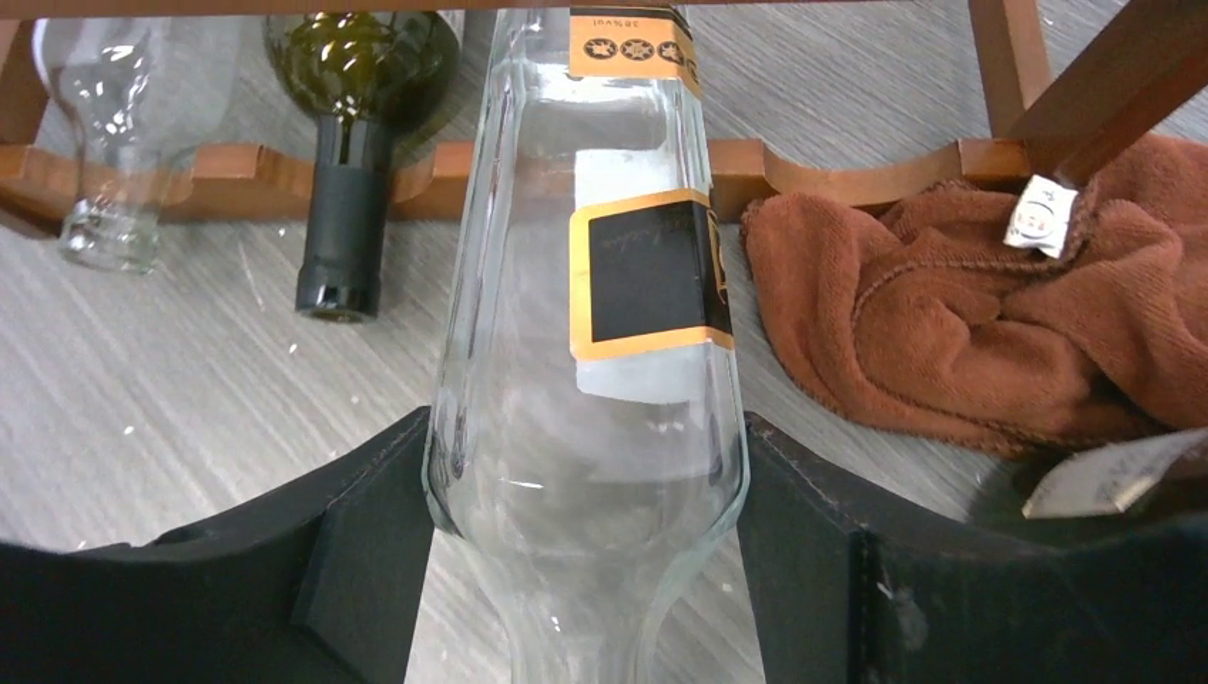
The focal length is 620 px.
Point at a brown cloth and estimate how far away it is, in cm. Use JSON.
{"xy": [992, 348], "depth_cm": 21.1}
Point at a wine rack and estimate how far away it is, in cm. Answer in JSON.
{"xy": [1067, 120], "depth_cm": 19.7}
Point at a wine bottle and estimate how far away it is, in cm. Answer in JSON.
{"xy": [362, 63], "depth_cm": 22.6}
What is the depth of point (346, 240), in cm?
22.2
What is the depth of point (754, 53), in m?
0.285
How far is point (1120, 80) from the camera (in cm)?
17.5
